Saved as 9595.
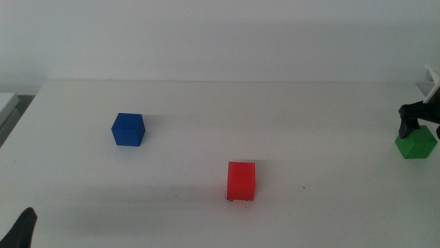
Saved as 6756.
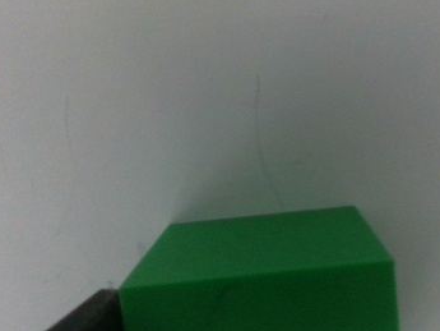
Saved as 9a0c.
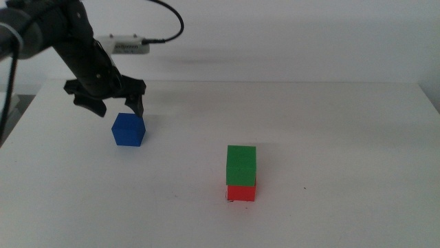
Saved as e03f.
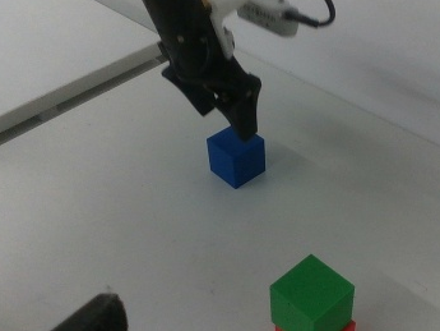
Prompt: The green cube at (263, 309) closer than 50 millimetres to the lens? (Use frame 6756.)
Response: No.

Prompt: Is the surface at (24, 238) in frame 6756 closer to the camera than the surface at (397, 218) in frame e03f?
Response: Yes.

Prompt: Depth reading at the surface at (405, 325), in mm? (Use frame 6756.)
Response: 144

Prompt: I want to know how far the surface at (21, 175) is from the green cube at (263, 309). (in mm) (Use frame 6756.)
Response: 78

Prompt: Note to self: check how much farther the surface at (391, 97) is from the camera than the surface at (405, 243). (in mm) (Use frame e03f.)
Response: 139

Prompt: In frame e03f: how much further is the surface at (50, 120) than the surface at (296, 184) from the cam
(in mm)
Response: 126

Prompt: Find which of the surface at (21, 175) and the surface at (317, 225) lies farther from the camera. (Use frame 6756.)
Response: surface at (21, 175)

